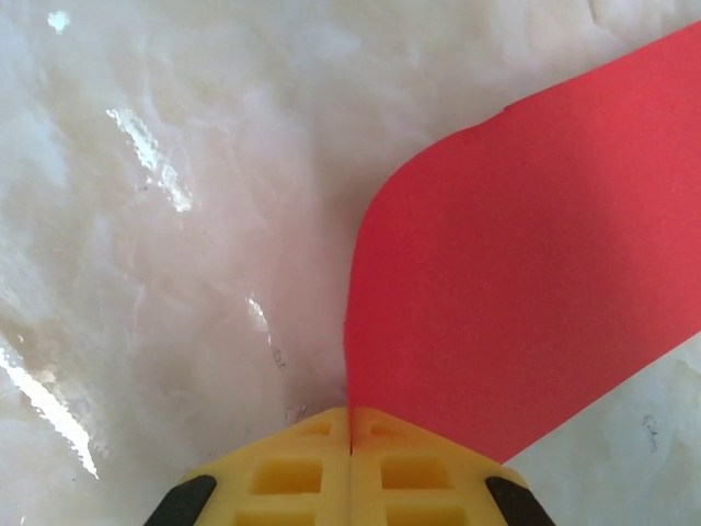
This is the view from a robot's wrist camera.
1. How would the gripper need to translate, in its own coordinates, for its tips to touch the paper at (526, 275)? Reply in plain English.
To get to the paper at (526, 275): 5.2 centimetres right, 1.4 centimetres up and 4.6 centimetres forward.
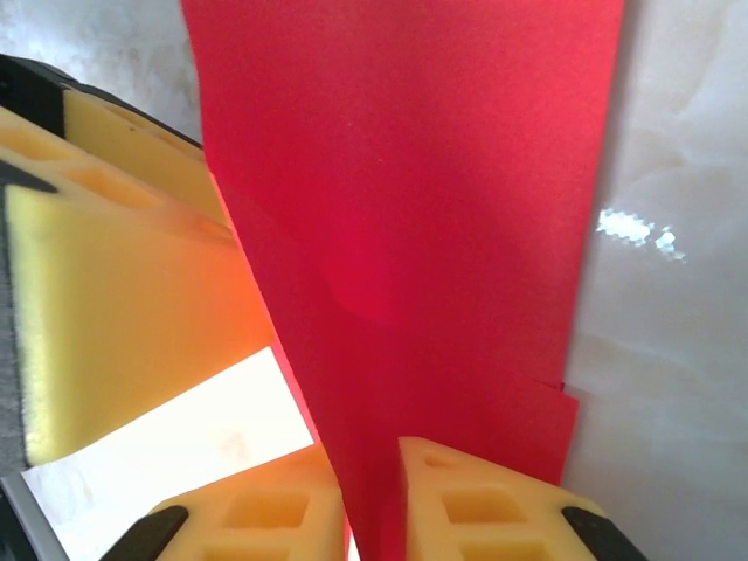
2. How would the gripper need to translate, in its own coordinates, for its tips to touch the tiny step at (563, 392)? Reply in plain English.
To get to the tiny step at (563, 392): 3.2 centimetres right, 2.1 centimetres up and 0.5 centimetres back.
